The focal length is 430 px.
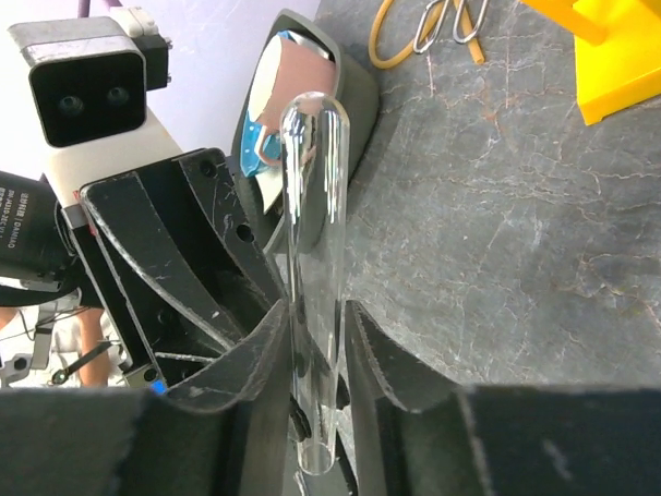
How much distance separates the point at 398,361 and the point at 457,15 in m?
0.34

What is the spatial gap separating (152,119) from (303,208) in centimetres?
12.9

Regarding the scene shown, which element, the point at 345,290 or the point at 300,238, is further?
the point at 345,290

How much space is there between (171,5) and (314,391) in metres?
0.71

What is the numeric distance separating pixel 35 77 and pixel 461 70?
294mm

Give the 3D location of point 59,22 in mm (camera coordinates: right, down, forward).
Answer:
(-102, -85, 159)

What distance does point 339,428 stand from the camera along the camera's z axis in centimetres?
39.2

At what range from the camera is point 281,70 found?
382 mm

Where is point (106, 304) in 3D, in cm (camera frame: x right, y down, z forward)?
(-10.0, 2.5, 18.8)

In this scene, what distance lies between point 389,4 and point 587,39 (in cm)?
29.2

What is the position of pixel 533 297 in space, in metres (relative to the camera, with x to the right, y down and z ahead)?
(0.117, 0.028, 0.246)

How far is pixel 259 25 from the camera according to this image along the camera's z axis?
70.6 centimetres

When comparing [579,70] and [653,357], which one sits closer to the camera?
[653,357]

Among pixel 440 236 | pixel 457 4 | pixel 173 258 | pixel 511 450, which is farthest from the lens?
pixel 457 4

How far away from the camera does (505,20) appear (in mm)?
307

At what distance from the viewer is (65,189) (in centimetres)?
17.4

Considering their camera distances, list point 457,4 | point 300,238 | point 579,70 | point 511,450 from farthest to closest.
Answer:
1. point 457,4
2. point 579,70
3. point 300,238
4. point 511,450

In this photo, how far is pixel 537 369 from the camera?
0.23 m

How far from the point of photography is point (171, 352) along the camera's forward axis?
0.600 ft

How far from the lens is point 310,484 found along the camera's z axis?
1.346ft

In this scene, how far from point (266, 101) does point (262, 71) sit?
0.07 m

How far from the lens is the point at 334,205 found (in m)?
0.11
